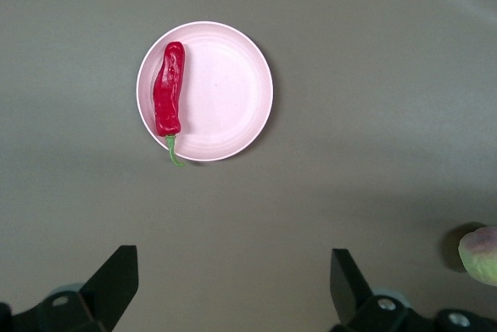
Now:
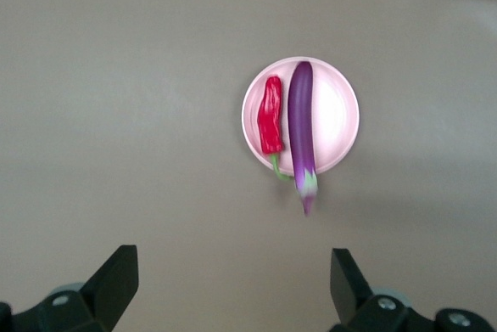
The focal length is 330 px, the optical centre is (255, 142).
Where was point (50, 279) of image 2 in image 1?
out of view
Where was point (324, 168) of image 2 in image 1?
[230, 152]
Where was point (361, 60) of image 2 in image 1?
[282, 26]
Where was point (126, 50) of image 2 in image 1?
[13, 9]
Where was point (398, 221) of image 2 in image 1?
[320, 219]
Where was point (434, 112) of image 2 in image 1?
[368, 91]
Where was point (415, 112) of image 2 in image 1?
[344, 91]
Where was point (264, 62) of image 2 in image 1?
[168, 27]
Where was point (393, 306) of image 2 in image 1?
on the gripper
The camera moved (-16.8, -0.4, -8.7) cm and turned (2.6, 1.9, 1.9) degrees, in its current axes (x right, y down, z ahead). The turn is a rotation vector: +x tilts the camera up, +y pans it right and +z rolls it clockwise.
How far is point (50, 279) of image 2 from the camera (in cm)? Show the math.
Same point in image 1: out of view, so can't triangulate
Depth: about 61.3 cm
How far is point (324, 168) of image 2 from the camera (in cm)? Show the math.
Same point in image 1: (230, 152)
Lens distortion: small
Without the rotation = (230, 152) rotated by (-2.6, -1.9, -1.9) degrees = (219, 168)
Disparity in x = 219 - 324 = -105 px
Pixels from centre = 219 - 255 = -36 px
Depth = (focal length * move right - pixels from centre * move ahead) / disparity = (330 * (-16.8) - (-36) * (-8.7)) / (-105) = (-5544 - 313.2) / (-105) = -5857.2 / (-105) = 55.8 cm
